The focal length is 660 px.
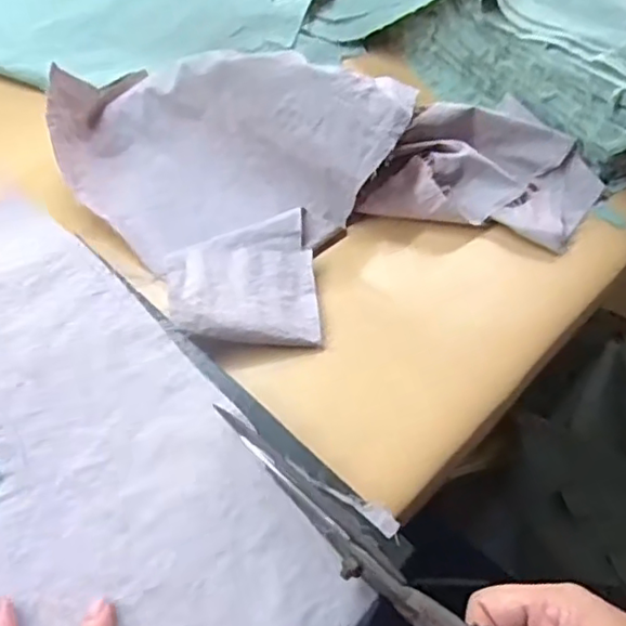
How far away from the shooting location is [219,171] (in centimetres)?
50.8

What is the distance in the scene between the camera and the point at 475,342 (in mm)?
459

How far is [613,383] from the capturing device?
803 millimetres

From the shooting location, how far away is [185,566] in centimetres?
32.8

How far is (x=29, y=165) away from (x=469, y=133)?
1.119 feet

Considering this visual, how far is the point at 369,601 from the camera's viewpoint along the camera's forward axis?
0.324m

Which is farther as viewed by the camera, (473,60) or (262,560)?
(473,60)

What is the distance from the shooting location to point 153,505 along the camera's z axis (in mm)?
344

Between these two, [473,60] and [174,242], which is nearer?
[174,242]

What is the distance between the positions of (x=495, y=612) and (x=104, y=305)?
0.277 meters

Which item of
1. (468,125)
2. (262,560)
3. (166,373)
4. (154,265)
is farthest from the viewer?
(468,125)

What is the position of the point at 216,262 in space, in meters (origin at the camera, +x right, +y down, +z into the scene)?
(-0.066, -0.034, 0.448)

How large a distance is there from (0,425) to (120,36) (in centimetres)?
37.6

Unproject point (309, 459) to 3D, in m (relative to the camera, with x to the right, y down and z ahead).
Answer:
(-0.002, 0.081, 0.363)

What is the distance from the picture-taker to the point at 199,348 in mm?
404

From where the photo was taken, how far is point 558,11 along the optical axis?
548 millimetres

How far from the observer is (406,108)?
0.470 metres

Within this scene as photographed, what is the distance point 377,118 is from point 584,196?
189 mm

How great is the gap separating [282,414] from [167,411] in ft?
0.238

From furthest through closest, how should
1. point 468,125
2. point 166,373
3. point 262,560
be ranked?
point 468,125
point 166,373
point 262,560

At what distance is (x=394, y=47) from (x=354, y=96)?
0.621 ft

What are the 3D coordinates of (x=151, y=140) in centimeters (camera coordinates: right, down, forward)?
(-12.7, -13.5, 51.8)

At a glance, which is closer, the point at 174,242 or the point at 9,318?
the point at 9,318
